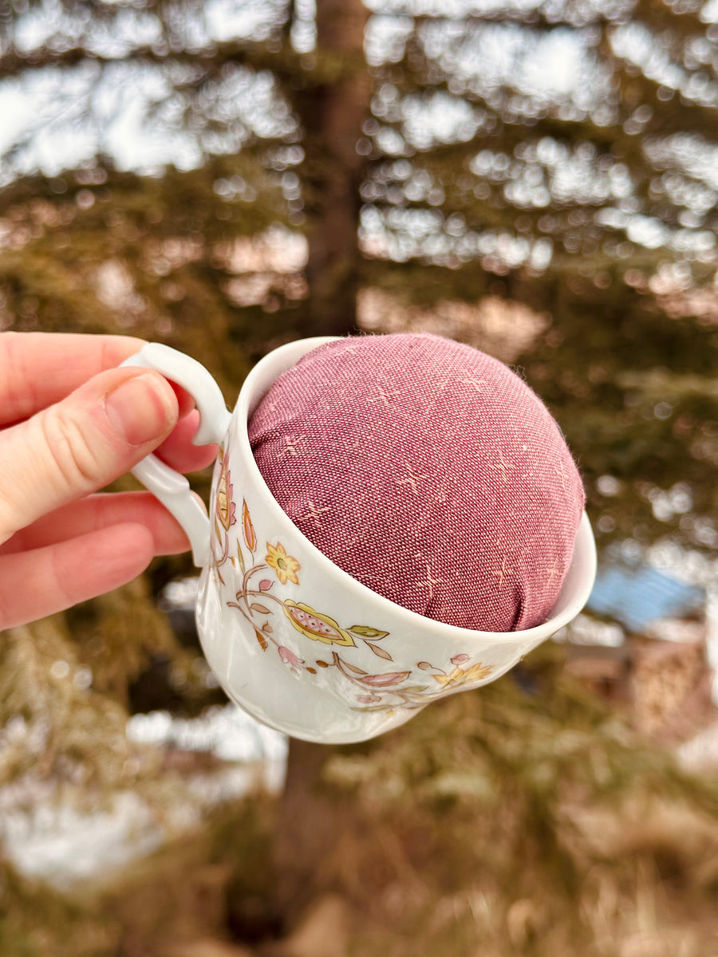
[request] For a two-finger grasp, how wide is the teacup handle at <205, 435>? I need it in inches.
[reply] 0.8 in.
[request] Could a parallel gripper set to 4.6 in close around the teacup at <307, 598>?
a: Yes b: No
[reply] a
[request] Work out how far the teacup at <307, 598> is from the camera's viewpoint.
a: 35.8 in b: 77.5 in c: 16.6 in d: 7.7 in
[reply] d
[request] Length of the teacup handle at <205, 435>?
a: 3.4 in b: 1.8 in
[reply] b
